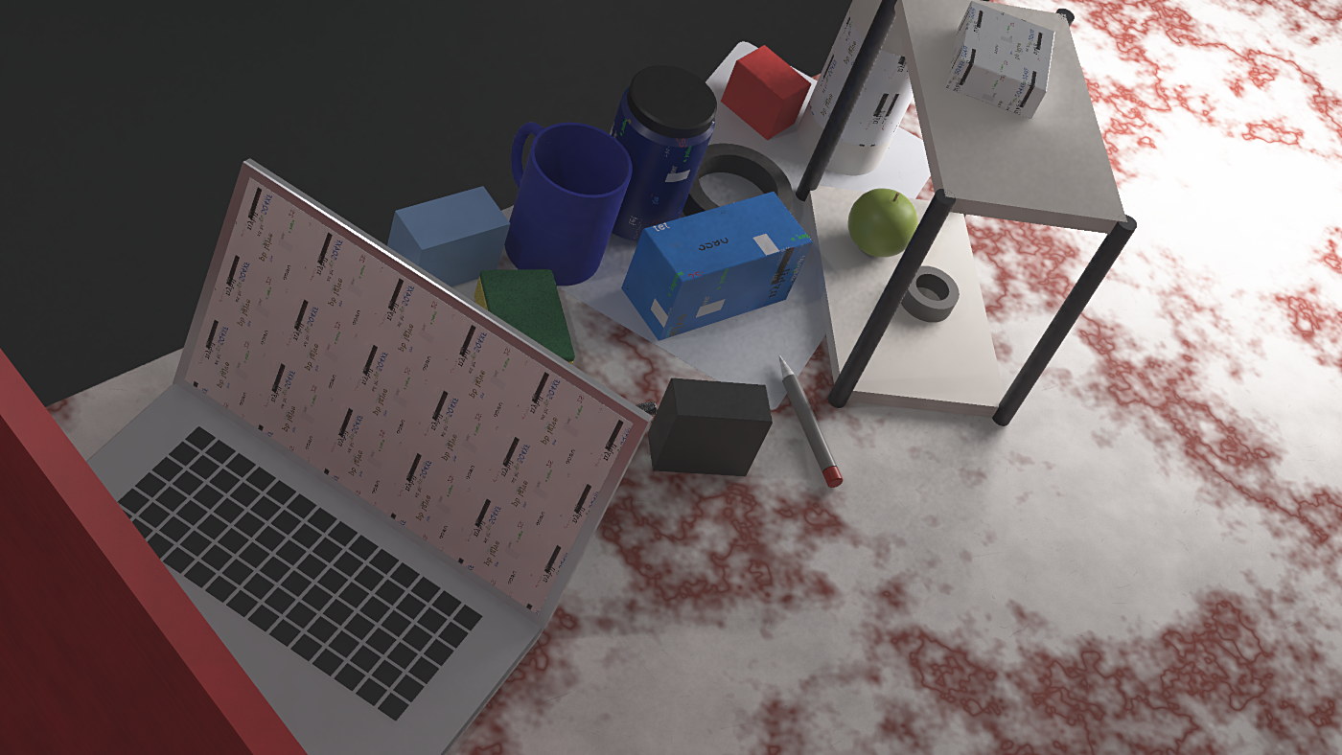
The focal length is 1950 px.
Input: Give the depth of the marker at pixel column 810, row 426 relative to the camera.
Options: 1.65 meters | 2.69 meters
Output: 1.65 meters
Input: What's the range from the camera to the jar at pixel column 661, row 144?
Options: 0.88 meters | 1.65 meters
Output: 1.65 meters
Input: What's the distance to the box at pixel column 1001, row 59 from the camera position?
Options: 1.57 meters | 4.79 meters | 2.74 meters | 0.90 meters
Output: 1.57 meters
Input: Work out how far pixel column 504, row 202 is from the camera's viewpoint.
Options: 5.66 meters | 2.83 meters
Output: 2.83 meters
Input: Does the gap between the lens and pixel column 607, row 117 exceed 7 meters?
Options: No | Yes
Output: No
